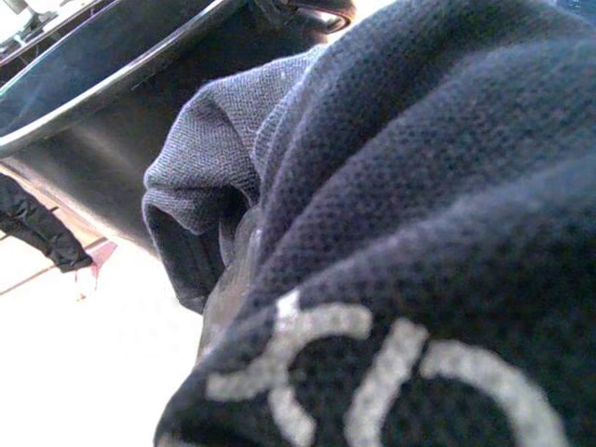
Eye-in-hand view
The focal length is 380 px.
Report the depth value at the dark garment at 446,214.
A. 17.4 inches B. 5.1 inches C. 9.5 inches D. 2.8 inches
D
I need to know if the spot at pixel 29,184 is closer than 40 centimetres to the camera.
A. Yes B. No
A
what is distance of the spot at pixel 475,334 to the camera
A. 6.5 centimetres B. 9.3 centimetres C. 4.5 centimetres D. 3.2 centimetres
A
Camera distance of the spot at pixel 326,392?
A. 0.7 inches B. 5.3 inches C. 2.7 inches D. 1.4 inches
C
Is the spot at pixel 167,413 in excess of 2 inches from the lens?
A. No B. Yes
B
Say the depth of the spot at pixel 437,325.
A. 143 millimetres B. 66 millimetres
B
